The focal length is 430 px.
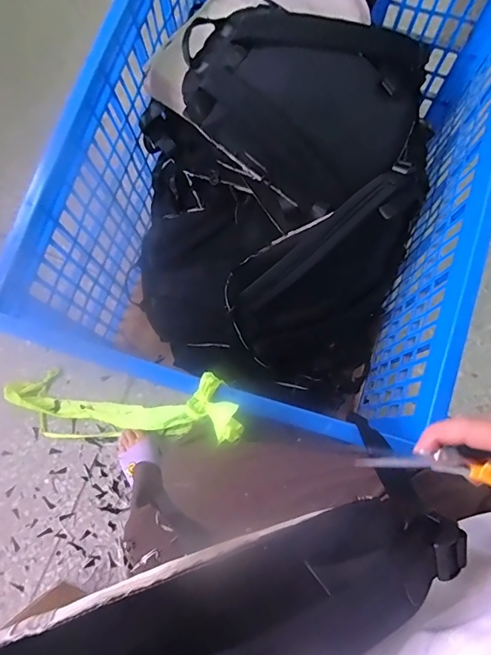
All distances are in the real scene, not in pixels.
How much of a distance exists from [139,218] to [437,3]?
706 mm

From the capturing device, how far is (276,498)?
0.418 metres

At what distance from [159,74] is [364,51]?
0.372 meters

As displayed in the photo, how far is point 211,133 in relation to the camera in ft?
2.389

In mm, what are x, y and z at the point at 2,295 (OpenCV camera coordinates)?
(-321, -39, 584)

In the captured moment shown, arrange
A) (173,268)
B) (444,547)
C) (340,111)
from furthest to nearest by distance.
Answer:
(173,268) > (340,111) > (444,547)

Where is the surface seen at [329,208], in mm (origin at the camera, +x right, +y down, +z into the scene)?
(149, -205, 754)

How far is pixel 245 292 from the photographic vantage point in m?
0.800

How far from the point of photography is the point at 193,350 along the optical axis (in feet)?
3.104

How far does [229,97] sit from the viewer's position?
0.714m

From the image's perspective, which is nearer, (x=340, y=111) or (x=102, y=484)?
(x=340, y=111)

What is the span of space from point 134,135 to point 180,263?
0.811 feet

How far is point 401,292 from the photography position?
2.863 feet

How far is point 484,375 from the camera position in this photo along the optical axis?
984 millimetres

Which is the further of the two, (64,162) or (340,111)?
(340,111)

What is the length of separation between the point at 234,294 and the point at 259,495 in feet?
1.465

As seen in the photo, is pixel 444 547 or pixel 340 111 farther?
pixel 340 111

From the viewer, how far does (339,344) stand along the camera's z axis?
35.15 inches

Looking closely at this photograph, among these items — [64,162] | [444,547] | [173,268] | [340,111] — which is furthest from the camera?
[173,268]

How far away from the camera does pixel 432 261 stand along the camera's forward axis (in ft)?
2.440

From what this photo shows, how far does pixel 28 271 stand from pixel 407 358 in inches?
23.55

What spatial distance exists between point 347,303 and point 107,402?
22.67 inches

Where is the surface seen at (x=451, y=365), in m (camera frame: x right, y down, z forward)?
(0.276, 0.052, 0.556)
